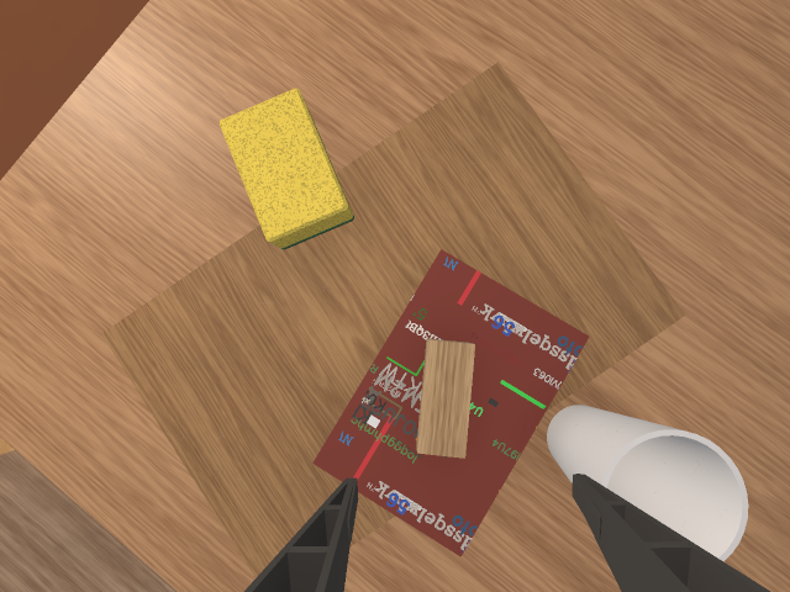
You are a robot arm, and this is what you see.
**Tell me whether the jaws would still fall short of the cup at [656, 472] once pushed 20 cm along their axis.**
no

**So is the book at [499, 412] left of the fingers, or right of them?**
Looks like right.

**What lateral offset do the fingertips have to make up to be aligned with the sponge at [286, 170] in cm? Roughly is fine.**
Maybe 10 cm to the left.

**The gripper needs to line up with the cup at [656, 472]; what side-to-side move does that take in cm? Roughly is fine.**
Should be 14 cm to the right.

**What's the spacing between the jaw tips and pixel [686, 517] in cm? Roughly is fine.**
Distance is 19 cm.

**In which lateral direction, left or right, does pixel [136, 195] sit relative to the gripper?**
left

